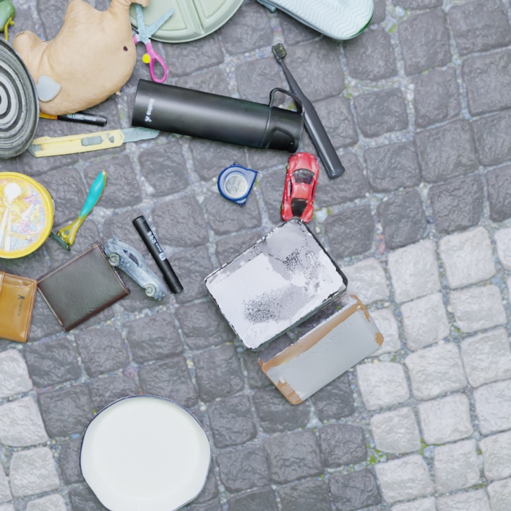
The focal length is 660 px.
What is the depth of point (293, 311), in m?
0.916
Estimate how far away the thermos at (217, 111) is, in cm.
95.8
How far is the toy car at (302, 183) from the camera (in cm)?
99.3
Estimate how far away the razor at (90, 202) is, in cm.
100.1
